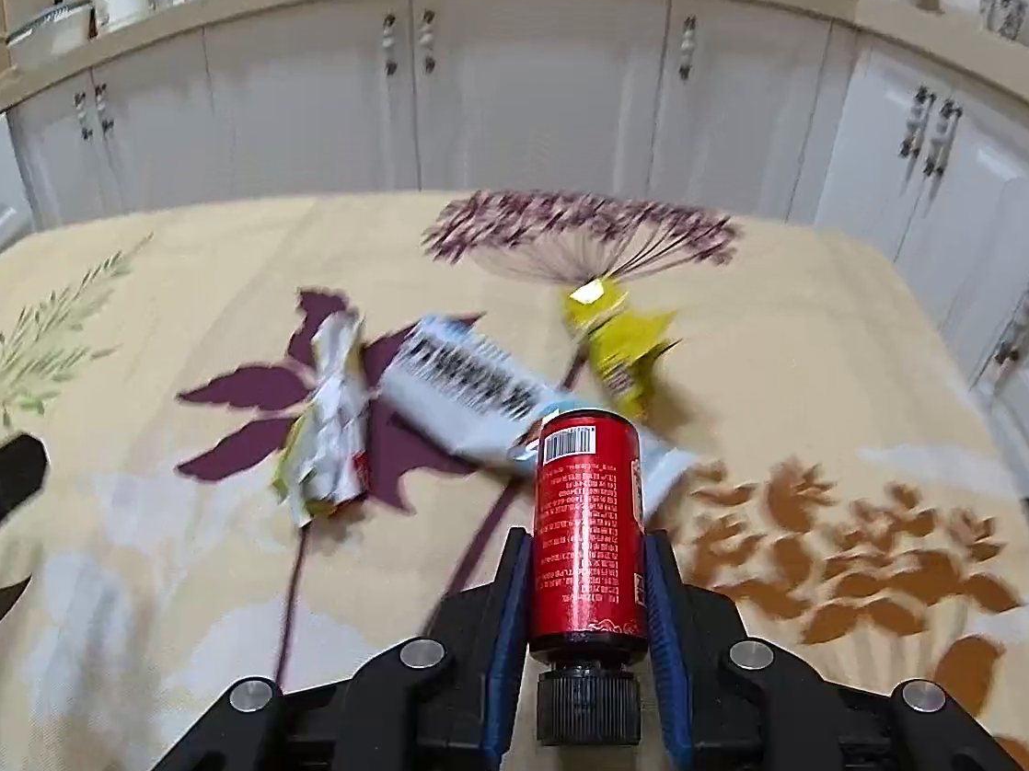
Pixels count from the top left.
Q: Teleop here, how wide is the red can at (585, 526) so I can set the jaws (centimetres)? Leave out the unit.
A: 2.1
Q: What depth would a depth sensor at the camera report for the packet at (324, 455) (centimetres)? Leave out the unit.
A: 15.7
